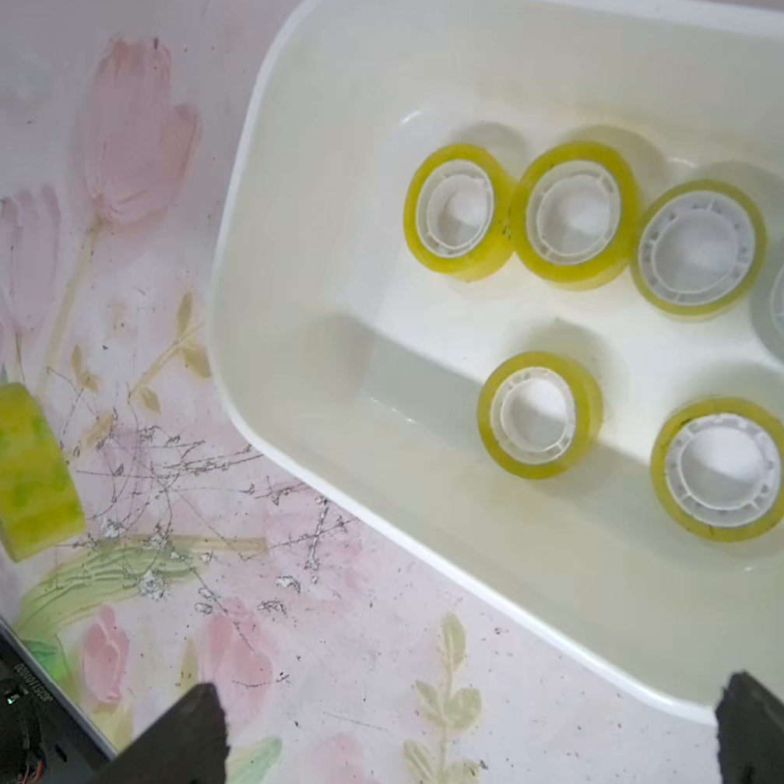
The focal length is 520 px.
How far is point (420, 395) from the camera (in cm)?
24.6
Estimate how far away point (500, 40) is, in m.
0.17
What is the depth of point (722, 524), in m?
0.18
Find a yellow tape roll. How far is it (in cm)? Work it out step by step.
Position in the image: (538, 401)
Edges: (477, 415), (602, 415)
Span in the image = 602 - 477 = 125 px
Real span ≈ 4.9 cm
Distance = focal length · real span / span in the image = 520 · 4.9 / 125 = 20.4 cm
